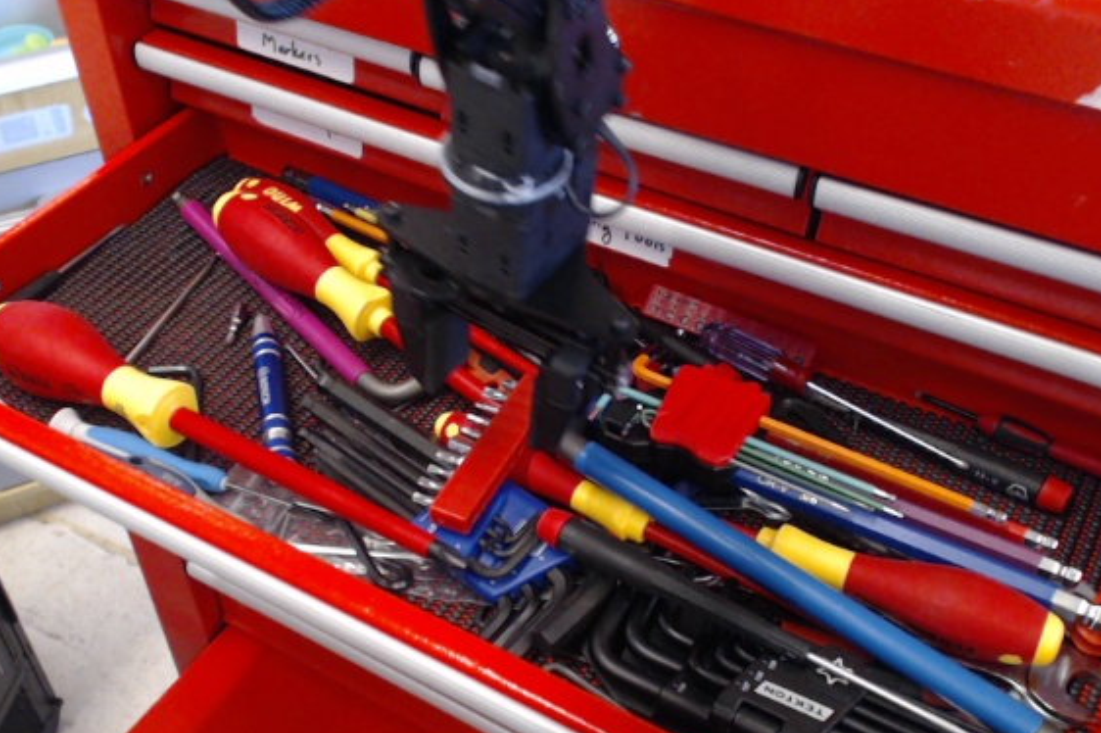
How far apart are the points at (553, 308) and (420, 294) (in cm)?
5.5
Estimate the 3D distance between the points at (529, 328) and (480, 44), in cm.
10.0
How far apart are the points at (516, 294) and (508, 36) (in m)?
0.08
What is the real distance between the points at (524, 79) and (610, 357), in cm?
9.9
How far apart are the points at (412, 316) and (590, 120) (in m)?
0.10
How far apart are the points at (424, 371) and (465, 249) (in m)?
0.07
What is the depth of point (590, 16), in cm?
31.3
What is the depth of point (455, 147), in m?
0.35
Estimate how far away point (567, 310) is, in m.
0.38
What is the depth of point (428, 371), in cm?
44.4
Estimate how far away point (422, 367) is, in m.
0.44
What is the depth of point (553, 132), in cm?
34.1
